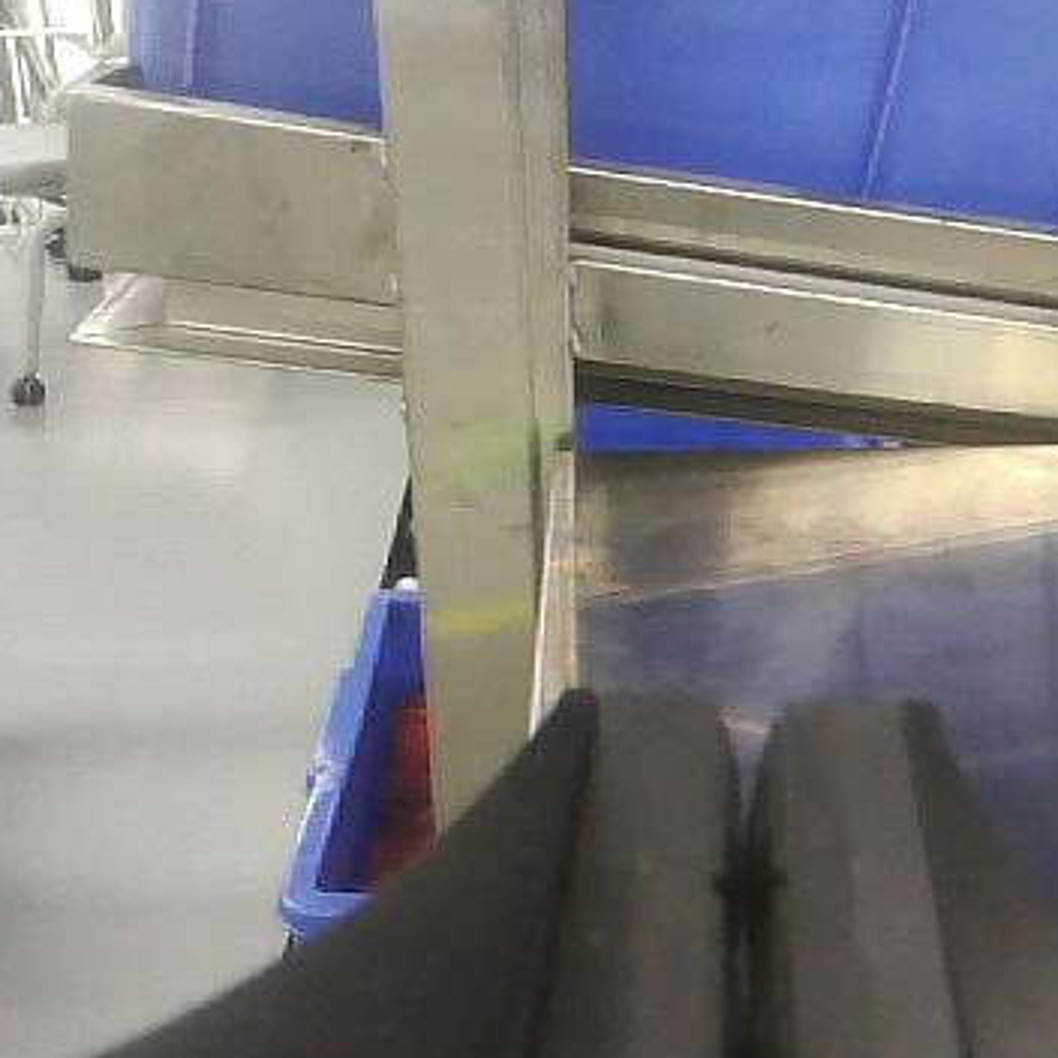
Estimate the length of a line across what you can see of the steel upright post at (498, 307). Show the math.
Actual size ≈ 6.4 cm
Edges: (402, 311), (570, 305)
Size in pixels = √((570 − 402)² + (311 − 305)²) = 168 px
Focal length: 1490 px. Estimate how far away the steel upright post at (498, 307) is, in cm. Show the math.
Depth = focal length × actual size / size in pixels = 1490 × 6.4 / 168 = 56.8 cm
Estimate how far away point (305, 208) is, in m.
0.586
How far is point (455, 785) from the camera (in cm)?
63.7
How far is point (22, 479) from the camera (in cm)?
236.3
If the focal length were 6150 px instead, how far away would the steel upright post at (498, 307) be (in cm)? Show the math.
Depth = focal length × actual size / size in pixels = 6150 × 6.4 / 168 = 234.3 cm
